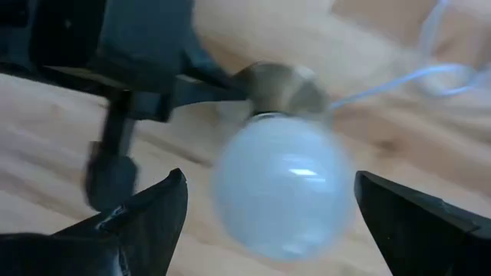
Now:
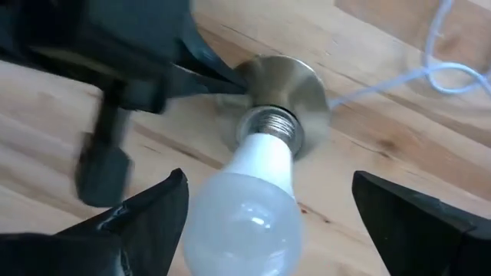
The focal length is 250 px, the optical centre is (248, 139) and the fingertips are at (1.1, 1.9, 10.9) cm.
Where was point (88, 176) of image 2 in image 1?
[96, 183]
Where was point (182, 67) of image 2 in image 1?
[186, 77]
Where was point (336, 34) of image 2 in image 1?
[333, 42]
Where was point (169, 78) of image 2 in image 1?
[174, 88]
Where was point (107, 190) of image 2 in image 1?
[116, 196]
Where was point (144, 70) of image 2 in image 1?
[151, 82]
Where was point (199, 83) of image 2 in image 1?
[201, 91]
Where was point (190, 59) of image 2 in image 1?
[193, 69]
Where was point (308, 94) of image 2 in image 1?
[307, 99]
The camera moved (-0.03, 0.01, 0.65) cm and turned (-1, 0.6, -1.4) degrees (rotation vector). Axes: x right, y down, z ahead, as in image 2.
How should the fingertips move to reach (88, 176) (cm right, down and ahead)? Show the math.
Same point in image 1: (96, 183)
Lens distortion: small
Corrected for the turn = (96, 183) rotated by (1, -0.6, 1.4) degrees = (92, 175)
Shift in x = 92 - 88 = 4 px, too small to triangulate
Estimated depth ≈ 12.4 cm
Right of the camera = (x - centre x) × depth / focal length = (88 - 248) × 12.4 / 250 = -7.9 cm
Down from the camera = (y - centre y) × depth / focal length = (176 - 139) × 12.4 / 250 = 1.8 cm
From the fingertips = (right, down, depth) - fingertips = (-7.9, 1.8, 12.4) - (1.1, 1.9, 10.9) = (-9.0, -0.1, 1.5) cm
Between the fingers? no
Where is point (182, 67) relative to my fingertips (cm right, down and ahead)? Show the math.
Same point in image 1: (186, 77)
Lens distortion: small
Corrected for the turn = (186, 77) rotated by (1, -0.6, 1.4) degrees = (185, 71)
Shift in y = 71 - 67 = 4 px, too small to triangulate
Estimated depth ≈ 17.4 cm
Right of the camera = (x - centre x) × depth / focal length = (182 - 248) × 17.4 / 250 = -4.6 cm
Down from the camera = (y - centre y) × depth / focal length = (67 - 139) × 17.4 / 250 = -5.0 cm
From the fingertips = (right, down, depth) - fingertips = (-4.6, -5.0, 17.4) - (1.1, 1.9, 10.9) = (-5.7, -6.9, 6.5) cm
Between the fingers? no
